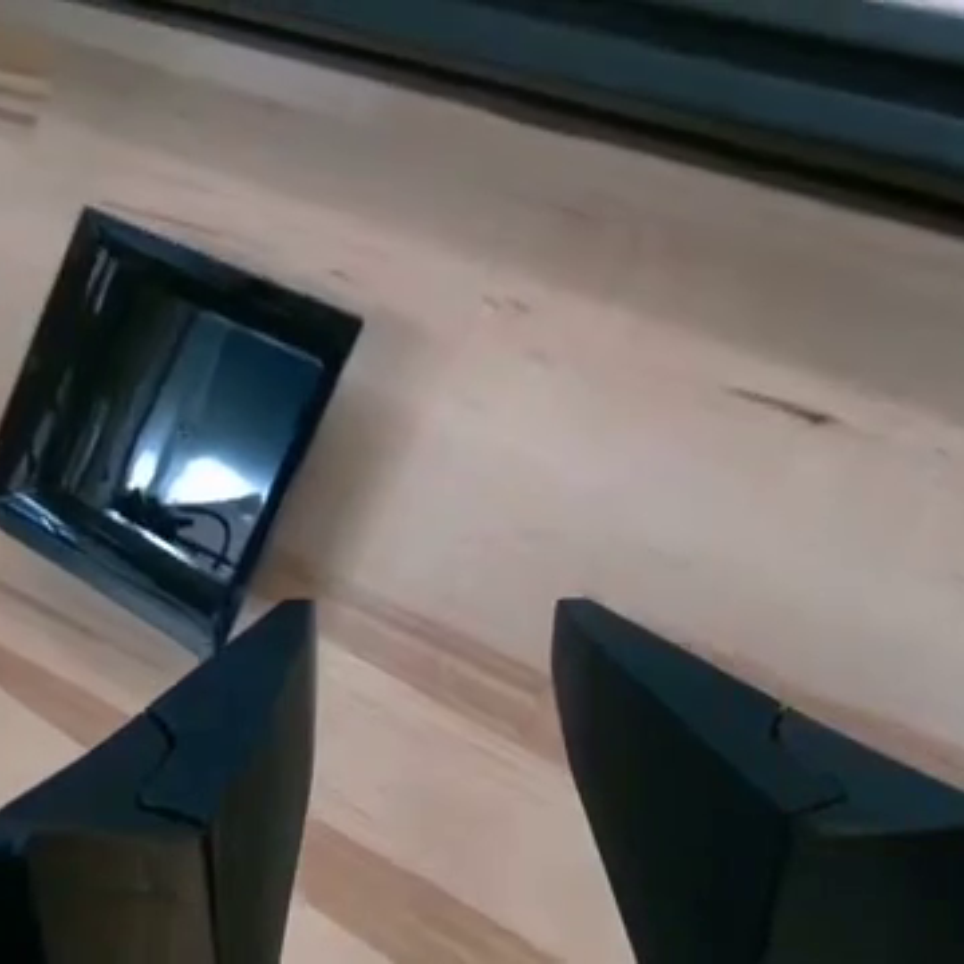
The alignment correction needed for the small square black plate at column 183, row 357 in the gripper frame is 4.4 cm left and 2.1 cm up.
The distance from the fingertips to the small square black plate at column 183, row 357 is 8.0 cm.
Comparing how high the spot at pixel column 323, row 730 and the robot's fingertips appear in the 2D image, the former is lower.
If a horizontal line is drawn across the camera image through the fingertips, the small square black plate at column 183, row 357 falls above it.
